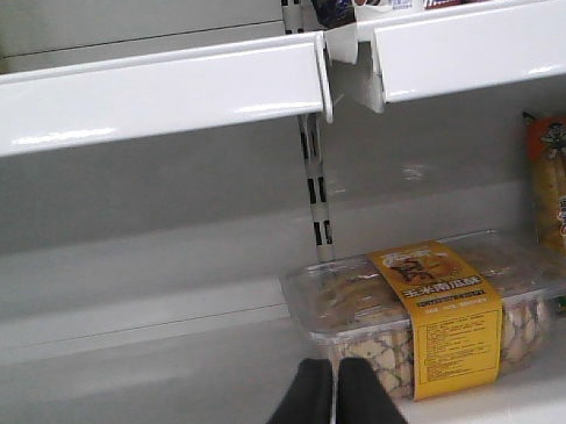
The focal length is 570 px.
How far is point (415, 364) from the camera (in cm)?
45.2
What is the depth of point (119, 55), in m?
0.540
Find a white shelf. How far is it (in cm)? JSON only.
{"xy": [140, 380], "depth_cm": 57.5}
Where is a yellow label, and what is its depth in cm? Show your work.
Pixel: (441, 316)
Edges: (412, 324), (500, 296)
Size in the image = √((500 − 412)² + (324 − 296)²) = 92 px
True size ≈ 7.3 cm
Distance = focal length × true size ÷ size in the image = 570 × 7.3 ÷ 92 = 45.2 cm
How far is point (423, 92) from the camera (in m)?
0.222
